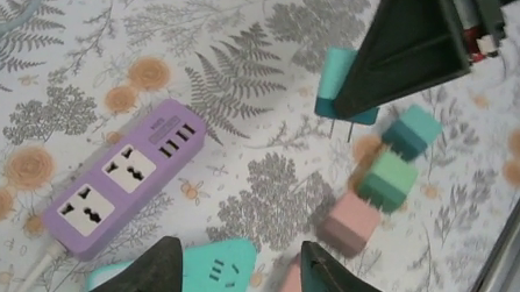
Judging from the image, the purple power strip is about 15.8 cm long.
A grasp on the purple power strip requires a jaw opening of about 5.4 cm.
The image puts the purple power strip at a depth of 36.5 cm.
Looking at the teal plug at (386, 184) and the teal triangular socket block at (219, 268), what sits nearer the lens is the teal triangular socket block.
